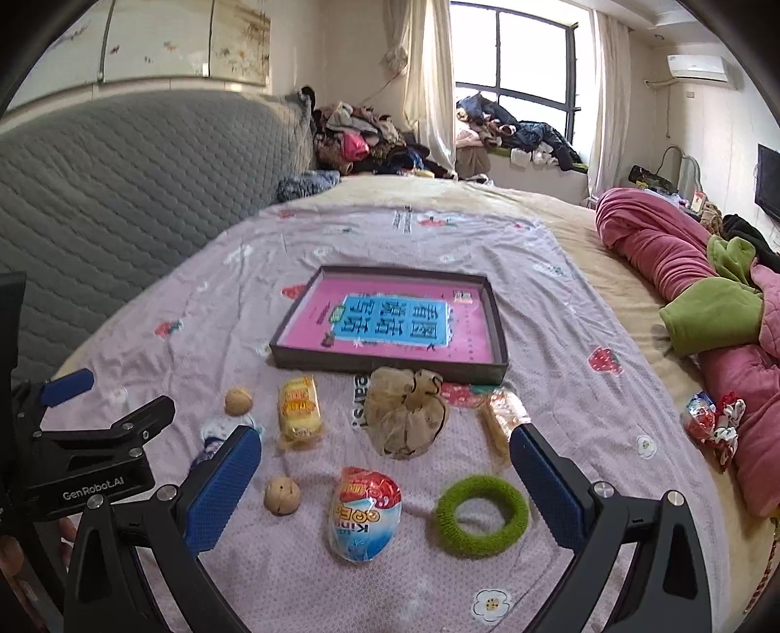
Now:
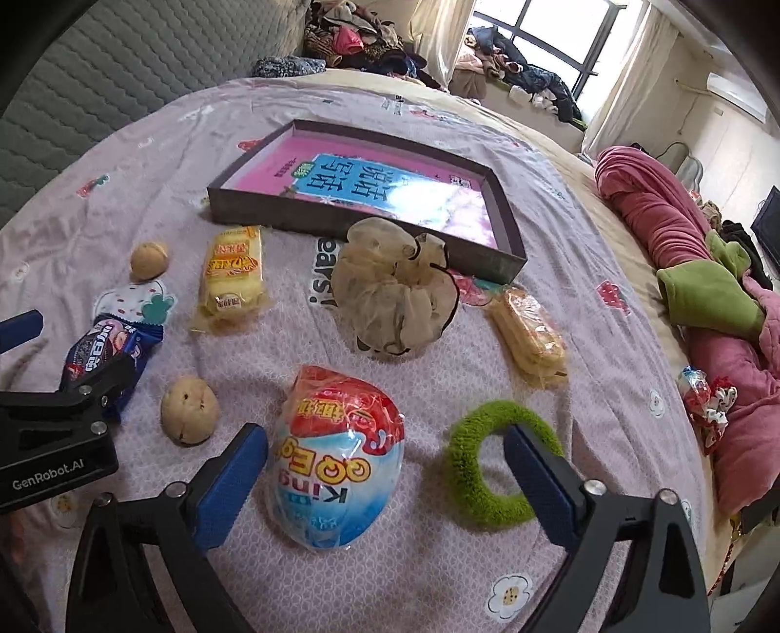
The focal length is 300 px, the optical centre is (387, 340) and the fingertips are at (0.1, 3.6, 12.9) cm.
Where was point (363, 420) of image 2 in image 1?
[375, 492]
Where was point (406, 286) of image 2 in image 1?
[409, 411]
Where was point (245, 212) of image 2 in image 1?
[300, 361]
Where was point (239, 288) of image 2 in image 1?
[306, 423]
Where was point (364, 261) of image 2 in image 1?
[382, 398]
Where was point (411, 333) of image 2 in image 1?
[413, 441]
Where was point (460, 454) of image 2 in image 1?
[441, 510]
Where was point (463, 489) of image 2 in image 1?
[449, 532]
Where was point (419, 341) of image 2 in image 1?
[420, 445]
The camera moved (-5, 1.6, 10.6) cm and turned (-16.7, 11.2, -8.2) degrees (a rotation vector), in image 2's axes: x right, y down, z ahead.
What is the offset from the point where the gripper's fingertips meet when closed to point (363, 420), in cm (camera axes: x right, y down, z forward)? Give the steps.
In image 1: (375, 492)
Lens distortion: small
Without the rotation = (375, 492) rotated by (16.7, -11.2, 8.2) degrees = (304, 390)
Parallax in x = 304 - 363 = -59 px
Pixels from centre = 304 - 387 = -83 px
Depth = (focal length * move right - pixels from centre * move ahead) / parallax = (300 * (-5) - (-83) * 10.6) / (-59) = (-1500 - (-879.8)) / (-59) = -620.2 / (-59) = 10.5 cm
Right of the camera = (x - centre x) * depth / focal length = (363 - 387) * 10.5 / 300 = -0.8 cm
Down from the camera = (y - centre y) * depth / focal length = (420 - 340) * 10.5 / 300 = 2.8 cm
Offset = (right, down, depth) - fingertips = (-0.8, 2.8, 10.5) - (0.1, 3.6, 12.9) = (-0.9, -0.8, -2.4) cm
Between the fingers? maybe
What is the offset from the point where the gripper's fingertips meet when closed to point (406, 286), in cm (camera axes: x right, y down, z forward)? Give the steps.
In image 1: (409, 411)
Lens distortion: small
Without the rotation = (409, 411) rotated by (16.7, -11.2, 8.2) degrees = (346, 321)
Parallax in x = 346 - 406 = -60 px
Pixels from centre = 346 - 387 = -41 px
Depth = (focal length * move right - pixels from centre * move ahead) / parallax = (300 * (-5) - (-41) * 10.6) / (-60) = (-1500 - (-434.6)) / (-60) = -1065.4 / (-60) = 17.8 cm
Right of the camera = (x - centre x) * depth / focal length = (406 - 387) * 17.8 / 300 = 1.1 cm
Down from the camera = (y - centre y) * depth / focal length = (286 - 340) * 17.8 / 300 = -3.2 cm
Offset = (right, down, depth) - fingertips = (1.1, -3.2, 17.8) - (0.1, 3.6, 12.9) = (1.0, -6.8, 4.9) cm
Between the fingers? no
